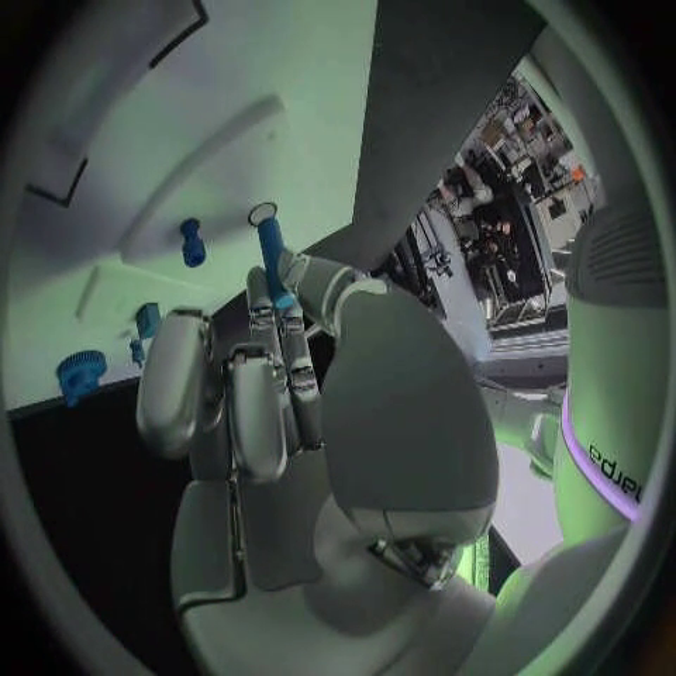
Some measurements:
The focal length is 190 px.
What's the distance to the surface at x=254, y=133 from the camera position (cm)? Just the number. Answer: 6.6
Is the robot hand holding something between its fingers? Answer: Yes, a blue object.
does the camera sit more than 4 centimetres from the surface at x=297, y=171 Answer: yes
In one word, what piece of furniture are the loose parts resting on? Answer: Table
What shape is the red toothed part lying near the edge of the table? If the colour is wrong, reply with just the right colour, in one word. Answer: Blue
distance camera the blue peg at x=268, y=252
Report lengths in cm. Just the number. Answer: 12.1
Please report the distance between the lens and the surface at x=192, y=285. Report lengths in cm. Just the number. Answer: 14.0
